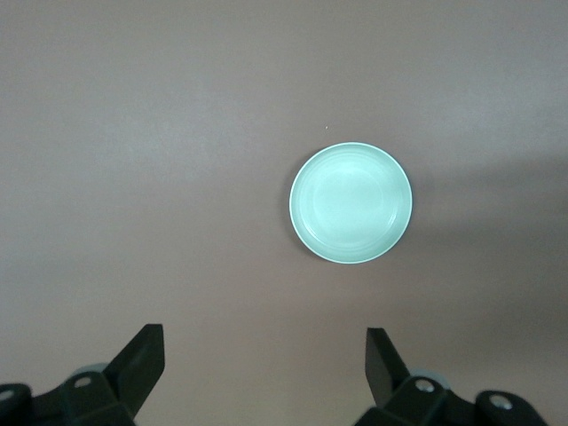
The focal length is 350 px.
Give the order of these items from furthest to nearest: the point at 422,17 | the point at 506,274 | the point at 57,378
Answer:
1. the point at 57,378
2. the point at 506,274
3. the point at 422,17

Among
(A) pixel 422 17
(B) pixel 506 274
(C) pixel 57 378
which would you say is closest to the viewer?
(A) pixel 422 17

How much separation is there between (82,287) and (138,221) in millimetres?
151

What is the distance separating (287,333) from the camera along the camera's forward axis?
565 mm

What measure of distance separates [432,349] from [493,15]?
0.506 metres

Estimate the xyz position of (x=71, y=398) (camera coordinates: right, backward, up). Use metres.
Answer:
(-0.057, -0.091, -0.048)

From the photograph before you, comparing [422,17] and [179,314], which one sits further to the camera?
[179,314]

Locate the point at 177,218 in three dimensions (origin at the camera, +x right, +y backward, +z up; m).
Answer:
(-0.173, -0.545, -0.002)

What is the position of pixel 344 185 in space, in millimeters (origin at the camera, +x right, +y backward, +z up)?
(89, -526, 50)

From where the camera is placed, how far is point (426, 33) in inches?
19.19

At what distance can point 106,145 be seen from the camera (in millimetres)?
531

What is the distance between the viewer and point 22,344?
0.591 meters

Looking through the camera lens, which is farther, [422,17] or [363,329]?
[363,329]

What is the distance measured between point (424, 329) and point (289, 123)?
390 mm

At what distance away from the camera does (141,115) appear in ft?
1.710

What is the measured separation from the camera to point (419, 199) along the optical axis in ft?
1.716

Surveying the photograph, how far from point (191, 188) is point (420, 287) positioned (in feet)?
1.288

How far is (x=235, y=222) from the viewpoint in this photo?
544 mm

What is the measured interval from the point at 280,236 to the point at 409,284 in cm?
21.7

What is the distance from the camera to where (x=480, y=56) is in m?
0.488

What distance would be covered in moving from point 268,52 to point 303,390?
54.1cm

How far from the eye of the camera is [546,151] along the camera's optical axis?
50.0cm
